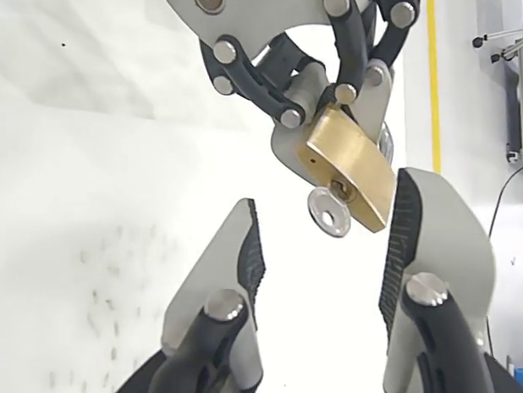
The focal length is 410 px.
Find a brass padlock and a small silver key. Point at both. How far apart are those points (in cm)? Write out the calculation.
Brass padlock: at (351, 165), depth ~ 14.9 cm
Small silver key: at (328, 215), depth ~ 14.8 cm
Gap in the image plane ~ 2.0 cm
Depth gap = 14.9 - 14.8 = 0.1 cm
Distance = sqrt(gap in the image plane**2 + depth gap**2) = sqrt(2.0**2 + 0.1**2) = 2.0 cm
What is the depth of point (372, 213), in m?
0.154
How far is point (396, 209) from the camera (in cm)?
11.2
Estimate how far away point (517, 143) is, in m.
3.280
